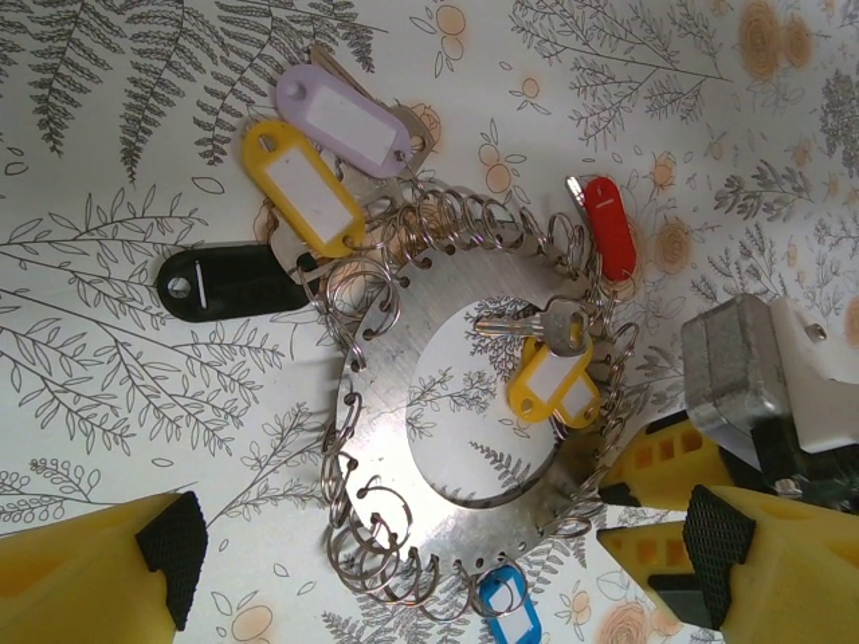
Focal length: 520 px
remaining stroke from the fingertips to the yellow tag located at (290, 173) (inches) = 4
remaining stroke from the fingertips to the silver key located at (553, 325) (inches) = 5
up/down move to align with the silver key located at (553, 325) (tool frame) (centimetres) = 3 down
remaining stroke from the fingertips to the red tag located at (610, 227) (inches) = 6
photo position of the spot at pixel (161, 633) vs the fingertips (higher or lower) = lower
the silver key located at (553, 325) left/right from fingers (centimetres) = 5 right
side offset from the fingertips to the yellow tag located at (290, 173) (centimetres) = 5 left
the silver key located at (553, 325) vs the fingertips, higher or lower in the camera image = higher
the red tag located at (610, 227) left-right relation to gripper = right
